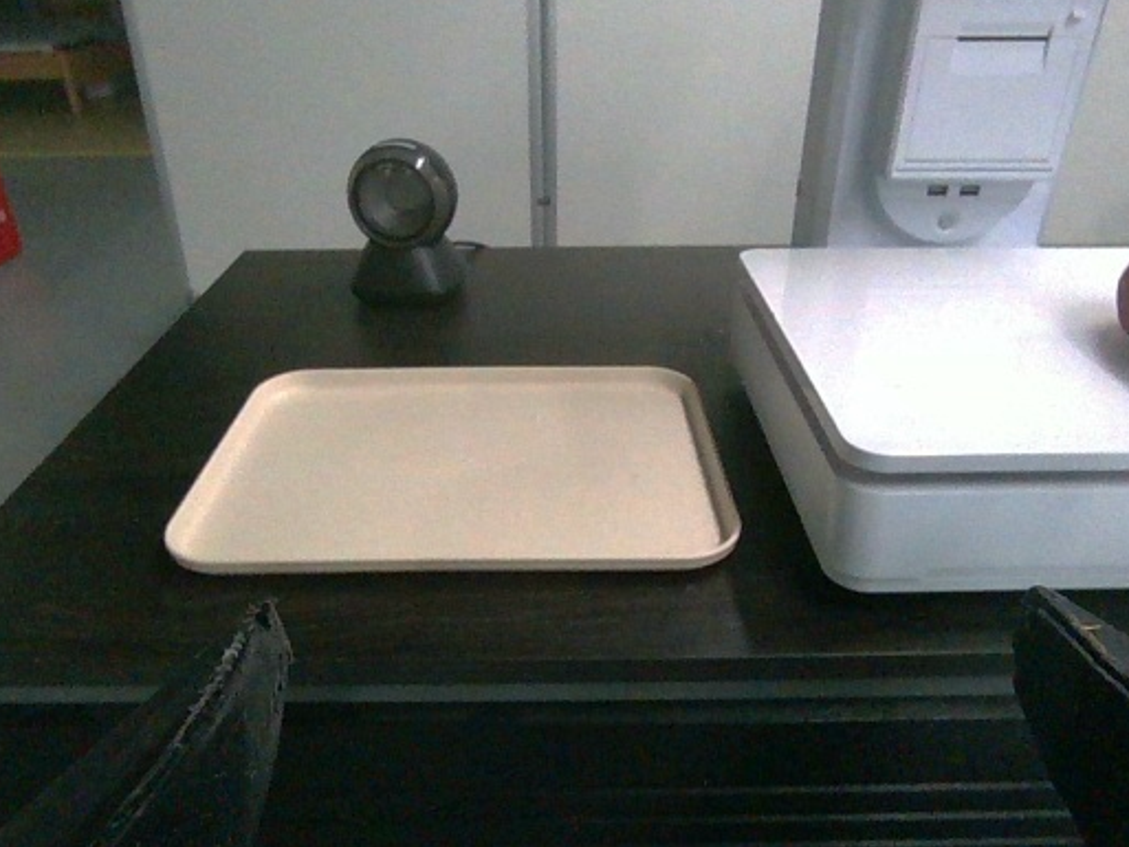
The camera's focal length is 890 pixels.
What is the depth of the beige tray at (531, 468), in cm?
51.1
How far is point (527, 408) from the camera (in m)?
0.592
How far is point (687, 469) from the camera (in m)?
0.521
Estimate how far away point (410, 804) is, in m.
0.424
